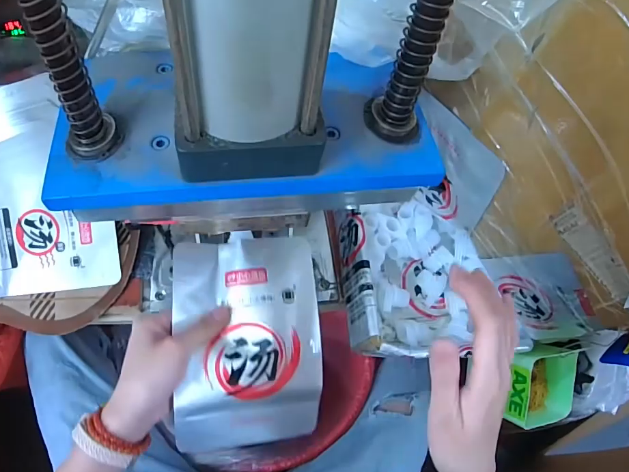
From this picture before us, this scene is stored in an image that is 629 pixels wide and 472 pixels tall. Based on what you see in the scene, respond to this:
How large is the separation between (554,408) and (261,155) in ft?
1.628

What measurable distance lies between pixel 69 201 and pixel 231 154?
9.3cm

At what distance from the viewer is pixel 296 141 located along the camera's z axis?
201 mm

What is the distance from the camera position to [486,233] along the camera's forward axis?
368 millimetres

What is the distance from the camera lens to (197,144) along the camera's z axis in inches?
7.42

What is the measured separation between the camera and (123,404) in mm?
277

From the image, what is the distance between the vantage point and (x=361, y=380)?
23.13 inches

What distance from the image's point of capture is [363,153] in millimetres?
236

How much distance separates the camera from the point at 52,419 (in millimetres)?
410

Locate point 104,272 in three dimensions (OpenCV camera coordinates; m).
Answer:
(-0.219, 0.041, 0.399)

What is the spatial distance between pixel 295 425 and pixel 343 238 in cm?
19.4

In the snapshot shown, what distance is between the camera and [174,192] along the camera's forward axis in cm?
20.9

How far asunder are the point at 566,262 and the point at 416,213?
0.181 m

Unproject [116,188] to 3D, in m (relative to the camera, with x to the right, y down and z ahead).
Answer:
(-0.104, -0.025, 0.202)

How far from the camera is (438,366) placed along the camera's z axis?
0.235 meters

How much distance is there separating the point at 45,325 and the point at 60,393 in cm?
11.6

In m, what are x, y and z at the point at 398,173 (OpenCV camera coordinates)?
(0.049, -0.034, 0.235)
